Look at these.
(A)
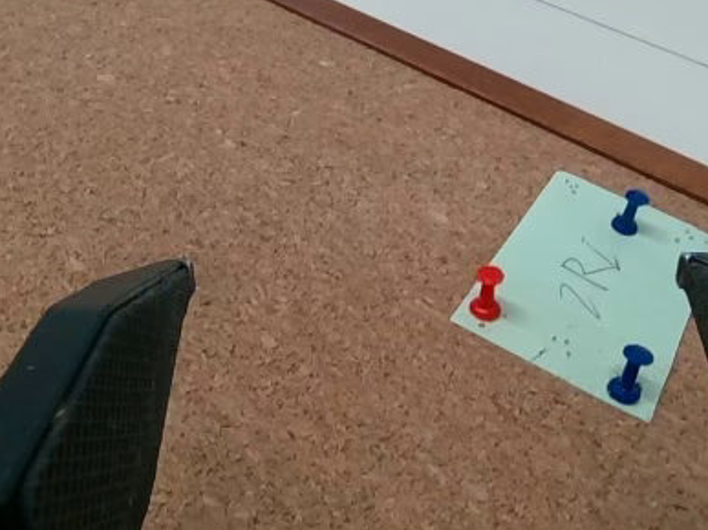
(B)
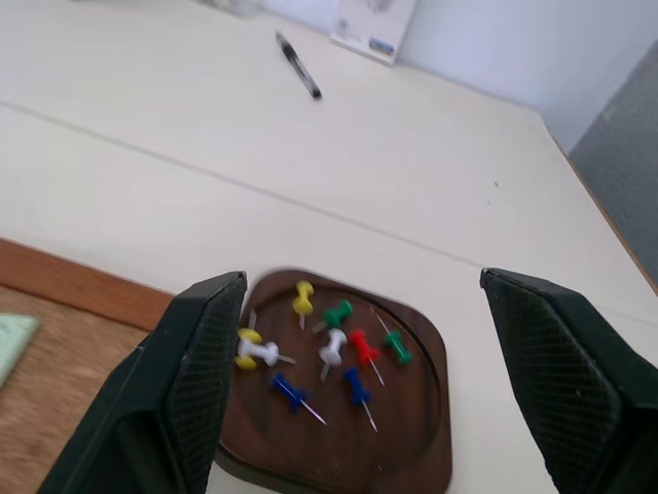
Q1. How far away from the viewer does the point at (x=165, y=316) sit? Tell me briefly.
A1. Estimated at 7.2 centimeters.

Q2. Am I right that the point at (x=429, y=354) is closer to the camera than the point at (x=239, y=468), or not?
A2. No

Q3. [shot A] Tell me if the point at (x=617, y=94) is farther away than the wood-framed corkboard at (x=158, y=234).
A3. Yes

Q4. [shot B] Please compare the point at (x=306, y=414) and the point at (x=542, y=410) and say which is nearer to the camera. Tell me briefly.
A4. the point at (x=542, y=410)

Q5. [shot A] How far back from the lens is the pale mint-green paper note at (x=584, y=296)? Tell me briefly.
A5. It's roughly 18.4 centimeters from the lens.

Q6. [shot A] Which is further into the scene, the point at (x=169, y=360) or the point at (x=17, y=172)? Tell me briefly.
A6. The more distant is the point at (x=17, y=172).

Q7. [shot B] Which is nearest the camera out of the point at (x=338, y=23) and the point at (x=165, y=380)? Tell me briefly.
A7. Pretty sure it's the point at (x=165, y=380).

